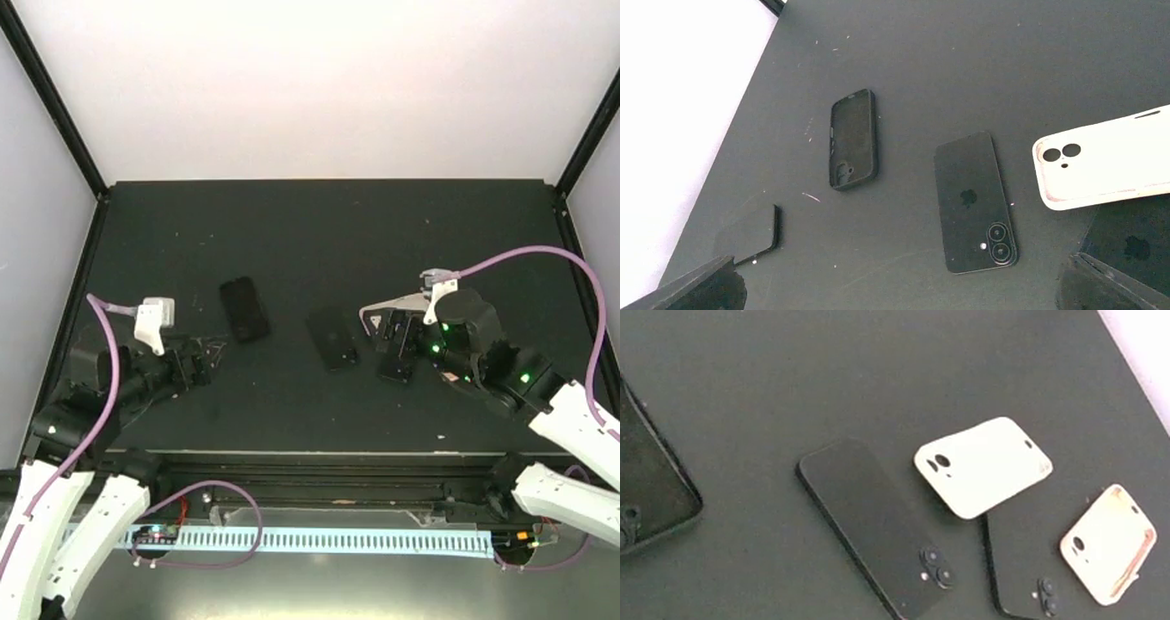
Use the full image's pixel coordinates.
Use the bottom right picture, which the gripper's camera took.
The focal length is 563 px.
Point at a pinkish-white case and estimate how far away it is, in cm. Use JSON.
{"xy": [1109, 543], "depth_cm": 56.9}
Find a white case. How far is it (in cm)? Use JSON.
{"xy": [984, 466], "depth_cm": 51.8}
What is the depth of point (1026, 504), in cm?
53.2
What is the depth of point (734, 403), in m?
0.42
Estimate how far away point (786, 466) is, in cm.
41.4
